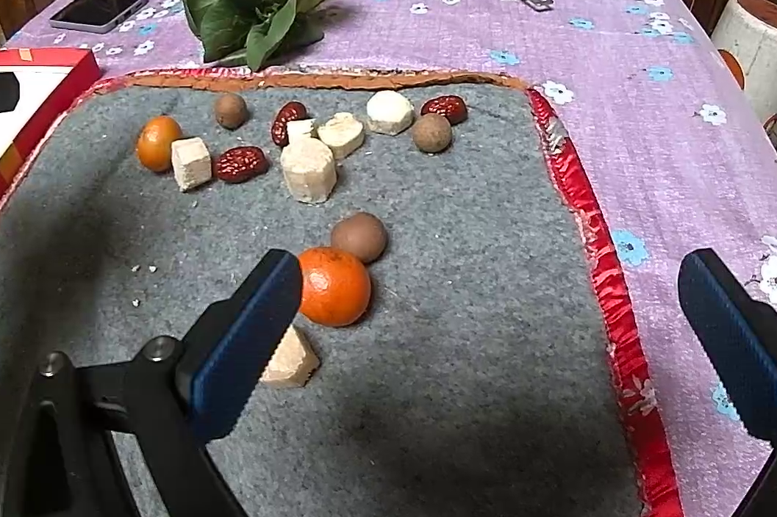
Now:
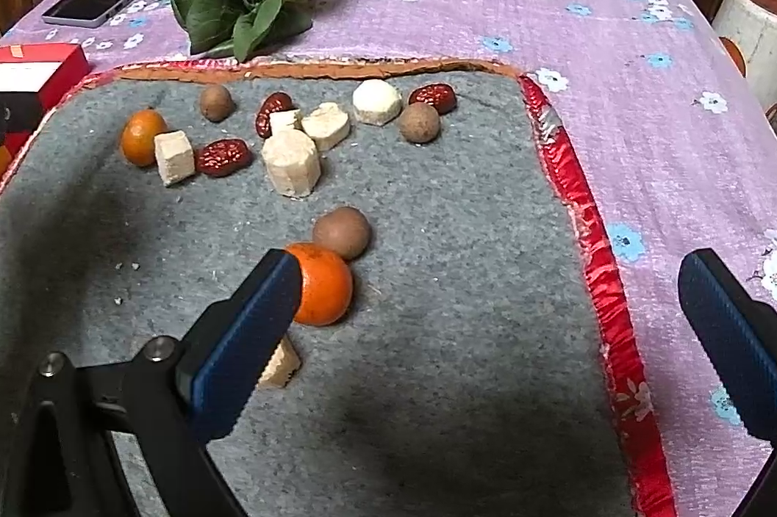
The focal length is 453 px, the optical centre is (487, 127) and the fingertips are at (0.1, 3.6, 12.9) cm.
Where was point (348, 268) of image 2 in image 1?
[366, 271]
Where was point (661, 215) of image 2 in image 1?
[662, 222]
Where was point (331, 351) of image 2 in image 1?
[349, 350]
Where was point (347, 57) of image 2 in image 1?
[359, 68]
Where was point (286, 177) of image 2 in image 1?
[303, 184]
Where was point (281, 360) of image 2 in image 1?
[303, 359]
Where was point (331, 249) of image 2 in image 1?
[349, 252]
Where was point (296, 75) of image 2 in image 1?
[309, 85]
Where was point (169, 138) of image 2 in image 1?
[186, 144]
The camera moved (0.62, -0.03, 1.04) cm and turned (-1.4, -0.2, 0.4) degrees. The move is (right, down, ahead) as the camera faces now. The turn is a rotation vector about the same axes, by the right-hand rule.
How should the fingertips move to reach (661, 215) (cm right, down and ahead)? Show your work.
Match in image 1: (662, 222)
Lens distortion: small
With the camera's turn undone = (662, 222) rotated by (1.4, 0.2, -0.4) degrees = (664, 209)
Parallax in y = 209 - 215 = -6 px, too small to triangulate
Depth by eye ≈ 22.2 cm
Right of the camera ≈ 9.1 cm
Down from the camera ≈ 4.6 cm
From the fingertips = (right, down, depth) - fingertips = (9.1, 4.6, 22.2) - (0.1, 3.6, 12.9) = (9.0, 1.0, 9.3) cm
Between the fingers? no
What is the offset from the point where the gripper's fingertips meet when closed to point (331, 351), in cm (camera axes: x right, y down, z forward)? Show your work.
Match in image 1: (349, 350)
Lens distortion: too large to triangulate
Depth by eye ≈ 15.6 cm
Right of the camera ≈ -6.2 cm
Down from the camera ≈ 8.9 cm
From the fingertips = (right, down, depth) - fingertips = (-6.2, 8.9, 15.6) - (0.1, 3.6, 12.9) = (-6.3, 5.3, 2.7) cm
Between the fingers? no
